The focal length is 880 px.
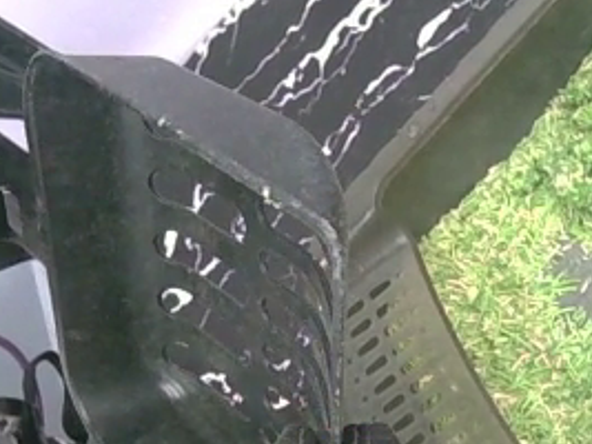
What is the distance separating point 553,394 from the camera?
0.39 m

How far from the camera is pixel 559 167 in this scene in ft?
1.31

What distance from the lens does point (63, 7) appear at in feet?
2.07

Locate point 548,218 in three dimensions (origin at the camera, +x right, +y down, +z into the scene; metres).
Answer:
(0.123, -0.001, 0.419)

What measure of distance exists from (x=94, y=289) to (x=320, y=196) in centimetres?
9.8

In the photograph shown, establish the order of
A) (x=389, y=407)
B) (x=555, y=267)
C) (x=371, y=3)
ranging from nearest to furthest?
(x=389, y=407) → (x=555, y=267) → (x=371, y=3)

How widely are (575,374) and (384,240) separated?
0.11 metres

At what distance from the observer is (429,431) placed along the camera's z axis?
1.173ft

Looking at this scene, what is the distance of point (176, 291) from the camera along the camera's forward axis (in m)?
0.21

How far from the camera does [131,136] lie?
0.20 m

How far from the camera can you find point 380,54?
533mm

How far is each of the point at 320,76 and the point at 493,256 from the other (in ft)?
0.62

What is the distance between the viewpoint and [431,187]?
42.0cm

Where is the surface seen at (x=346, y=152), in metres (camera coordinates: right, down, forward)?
(0.031, -0.041, 0.531)

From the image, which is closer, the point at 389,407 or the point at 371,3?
the point at 389,407

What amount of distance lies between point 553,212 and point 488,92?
0.07 meters

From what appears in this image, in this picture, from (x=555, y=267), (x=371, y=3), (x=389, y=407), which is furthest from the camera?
(x=371, y=3)

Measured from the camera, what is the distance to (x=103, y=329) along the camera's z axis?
0.729 ft

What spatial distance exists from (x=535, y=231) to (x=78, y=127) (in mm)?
276

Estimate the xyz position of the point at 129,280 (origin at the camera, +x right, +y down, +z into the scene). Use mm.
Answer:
(-41, 15, 219)

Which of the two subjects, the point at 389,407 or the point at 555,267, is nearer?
the point at 389,407

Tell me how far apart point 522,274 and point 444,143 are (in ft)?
0.26
